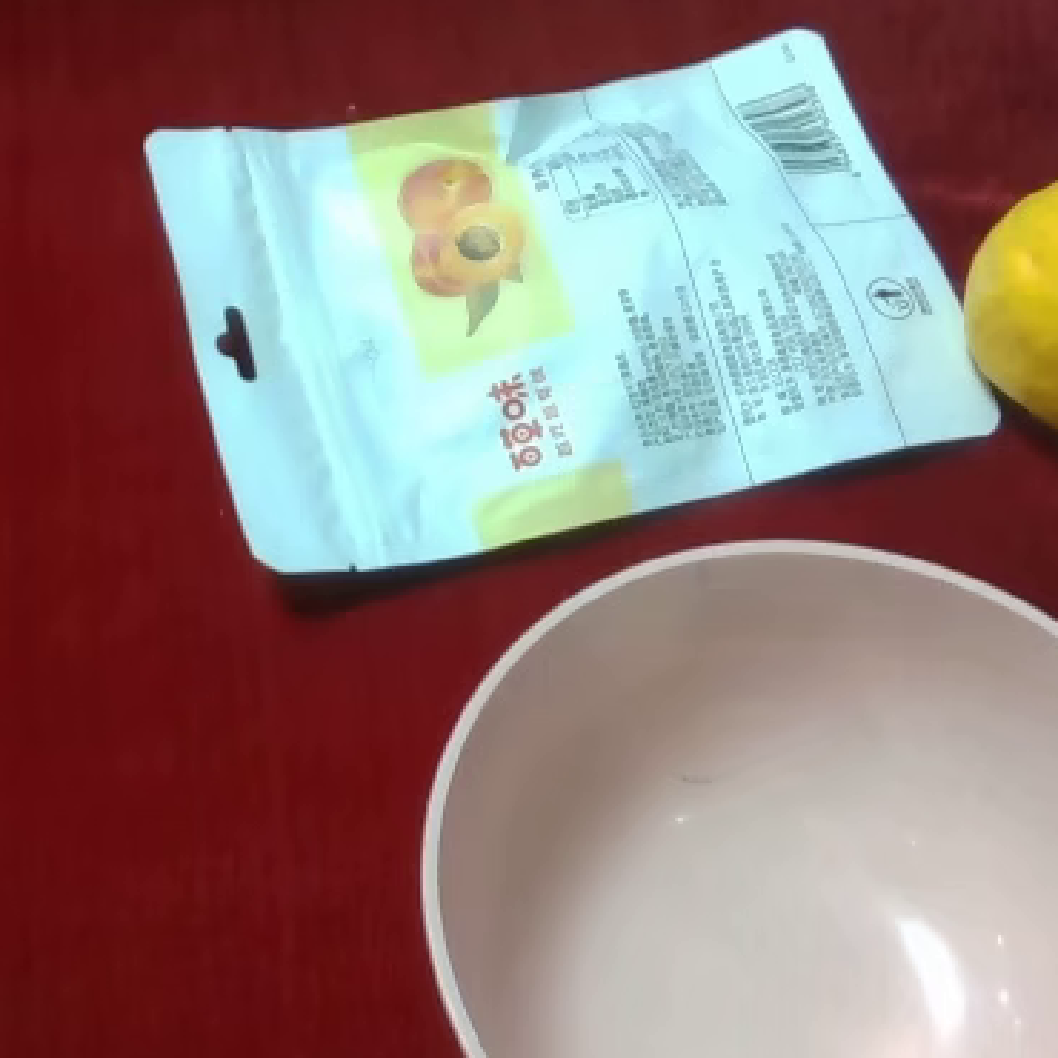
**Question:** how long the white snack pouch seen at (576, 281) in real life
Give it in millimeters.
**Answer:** 201 mm.

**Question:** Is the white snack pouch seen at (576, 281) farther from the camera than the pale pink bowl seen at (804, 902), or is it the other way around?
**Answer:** The white snack pouch.

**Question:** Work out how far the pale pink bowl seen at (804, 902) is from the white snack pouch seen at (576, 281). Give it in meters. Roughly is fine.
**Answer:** 0.17 m.

